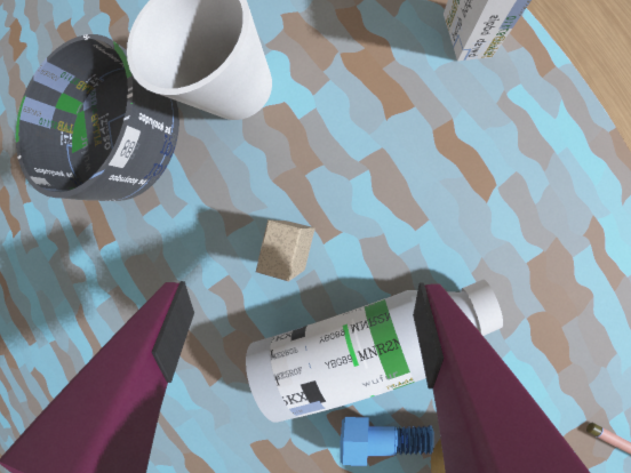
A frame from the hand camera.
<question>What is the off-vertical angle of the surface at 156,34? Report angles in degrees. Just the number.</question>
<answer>7</answer>
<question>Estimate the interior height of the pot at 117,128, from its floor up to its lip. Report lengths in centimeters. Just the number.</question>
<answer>6</answer>
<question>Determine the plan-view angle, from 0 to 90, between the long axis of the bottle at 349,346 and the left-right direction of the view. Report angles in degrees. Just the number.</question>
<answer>21</answer>
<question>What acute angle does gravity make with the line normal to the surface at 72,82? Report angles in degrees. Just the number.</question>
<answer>88</answer>
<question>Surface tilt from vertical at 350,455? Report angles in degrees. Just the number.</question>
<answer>90</answer>
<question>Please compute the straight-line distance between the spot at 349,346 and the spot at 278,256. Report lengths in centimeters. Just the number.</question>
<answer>6</answer>
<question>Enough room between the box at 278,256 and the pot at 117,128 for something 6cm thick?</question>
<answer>yes</answer>
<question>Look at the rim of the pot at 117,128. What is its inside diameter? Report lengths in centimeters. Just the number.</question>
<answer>10</answer>
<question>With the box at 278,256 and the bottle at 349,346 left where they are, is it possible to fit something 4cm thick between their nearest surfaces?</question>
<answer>no</answer>
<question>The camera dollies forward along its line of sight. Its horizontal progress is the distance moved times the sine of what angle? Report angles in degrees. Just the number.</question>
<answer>8</answer>
